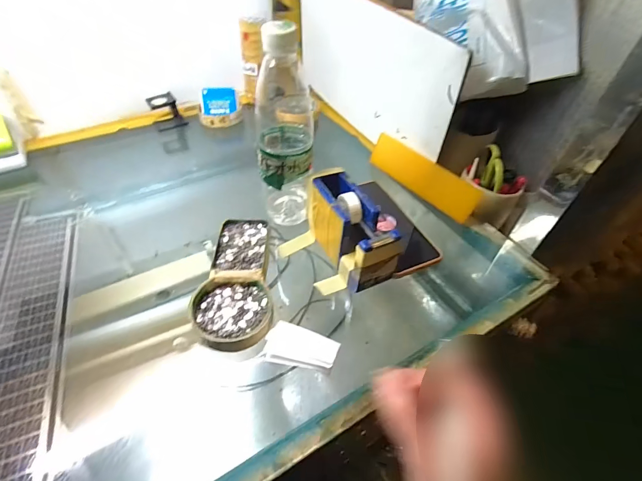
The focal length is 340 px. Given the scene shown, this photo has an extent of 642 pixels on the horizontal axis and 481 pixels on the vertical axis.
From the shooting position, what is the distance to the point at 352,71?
1.950 ft

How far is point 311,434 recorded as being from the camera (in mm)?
289

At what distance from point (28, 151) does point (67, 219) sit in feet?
0.689

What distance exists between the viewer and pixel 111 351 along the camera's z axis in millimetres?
463

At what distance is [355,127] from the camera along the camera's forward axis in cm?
63.8

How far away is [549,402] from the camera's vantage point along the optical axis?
116.5 cm

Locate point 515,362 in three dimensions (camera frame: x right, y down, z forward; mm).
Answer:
(659, 412, 1143)

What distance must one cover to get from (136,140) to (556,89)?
2.298 ft

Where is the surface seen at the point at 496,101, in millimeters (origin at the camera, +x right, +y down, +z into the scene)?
(257, -203, 495)

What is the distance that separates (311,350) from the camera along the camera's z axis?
1.064 ft

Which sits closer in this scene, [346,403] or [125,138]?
[346,403]

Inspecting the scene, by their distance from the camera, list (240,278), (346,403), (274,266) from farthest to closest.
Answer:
(274,266)
(240,278)
(346,403)

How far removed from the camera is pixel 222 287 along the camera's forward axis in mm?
374

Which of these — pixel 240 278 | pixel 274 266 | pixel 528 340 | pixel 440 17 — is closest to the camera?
pixel 240 278

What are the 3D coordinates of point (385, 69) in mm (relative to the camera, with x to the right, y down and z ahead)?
(100, -265, 522)

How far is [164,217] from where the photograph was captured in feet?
2.814

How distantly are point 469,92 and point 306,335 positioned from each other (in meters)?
0.368

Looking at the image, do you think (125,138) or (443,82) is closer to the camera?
(443,82)

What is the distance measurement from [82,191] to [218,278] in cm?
49.9

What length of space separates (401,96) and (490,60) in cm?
13.1

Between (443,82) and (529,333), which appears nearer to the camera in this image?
(529,333)

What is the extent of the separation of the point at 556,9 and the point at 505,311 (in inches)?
13.50

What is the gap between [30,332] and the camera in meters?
0.342
